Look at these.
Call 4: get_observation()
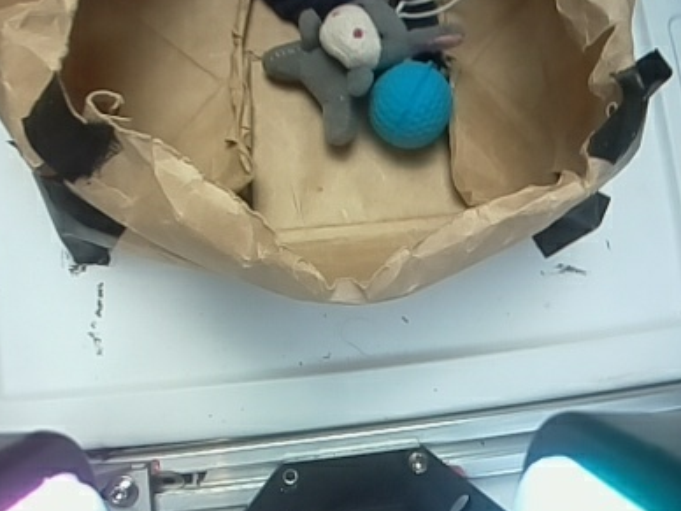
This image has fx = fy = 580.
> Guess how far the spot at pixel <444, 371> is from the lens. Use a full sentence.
The distance from the camera to the spot at pixel <444, 371> is 291 mm.
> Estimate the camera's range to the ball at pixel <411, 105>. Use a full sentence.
The estimated depth of the ball at pixel <411, 105> from the camera is 269 mm.
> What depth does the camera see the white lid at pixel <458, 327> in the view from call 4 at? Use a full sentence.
Judging by eye, the white lid at pixel <458, 327> in the view from call 4 is 294 mm from the camera.
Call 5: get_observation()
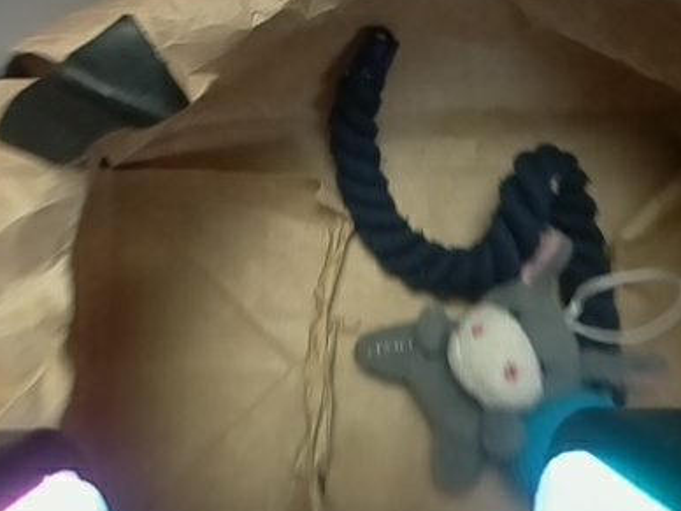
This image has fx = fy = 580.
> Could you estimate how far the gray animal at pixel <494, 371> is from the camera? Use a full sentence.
The camera is separated from the gray animal at pixel <494, 371> by 170 mm.
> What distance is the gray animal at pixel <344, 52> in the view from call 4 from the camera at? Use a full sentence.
The depth of the gray animal at pixel <344, 52> in the view from call 4 is 260 mm.
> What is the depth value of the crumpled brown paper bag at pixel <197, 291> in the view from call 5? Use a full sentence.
The distance between the camera and the crumpled brown paper bag at pixel <197, 291> in the view from call 5 comes out to 214 mm.
